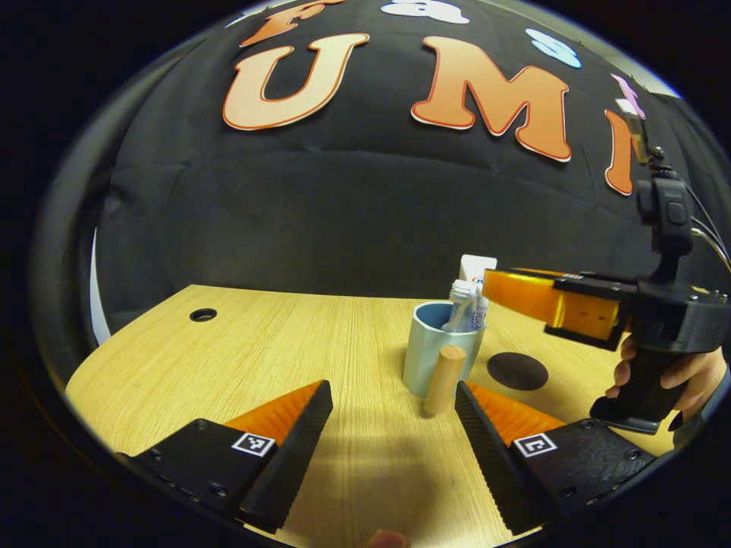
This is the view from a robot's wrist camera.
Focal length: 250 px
Depth estimate for pixel 381,297, please. A rough figure will do. Write numbers in words.
twenty-one inches

i need the depth for pixel 255,367
A rough figure will do. Write numbers in words.
eleven inches

Distance from pixel 381,297 to pixel 368,253? A rough figure will do. Write numbers in words.
five inches

How far is pixel 283,167 away from pixel 352,170? A rough figure will do. Write numbers in words.
five inches

Between pixel 352,170 and pixel 368,253, how much farther out is the latter? A rough figure will do. Write numbers in words.
three inches

